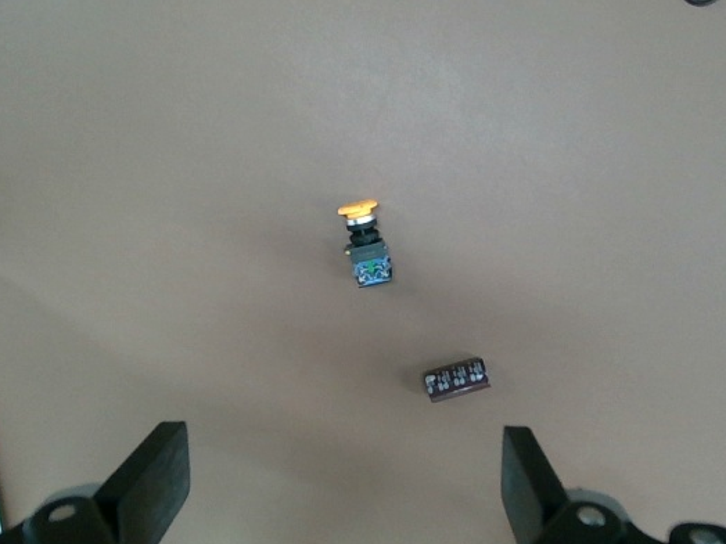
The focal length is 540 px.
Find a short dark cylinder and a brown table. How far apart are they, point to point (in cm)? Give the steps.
Short dark cylinder: at (455, 378), depth ≈ 53.4 cm
Brown table: at (604, 116), depth ≈ 51.6 cm
Difference in the image plane ≈ 29.4 cm
Depth difference = 53.4 - 51.6 = 1.8 cm
Straight-line distance = √(difference in the image plane² + depth difference²) = √(29.4² + 1.8²) = 29.5 cm
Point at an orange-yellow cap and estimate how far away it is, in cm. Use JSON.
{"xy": [358, 209], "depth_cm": 50.9}
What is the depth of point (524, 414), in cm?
56.1
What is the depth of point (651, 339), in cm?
54.3
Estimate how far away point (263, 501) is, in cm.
59.1
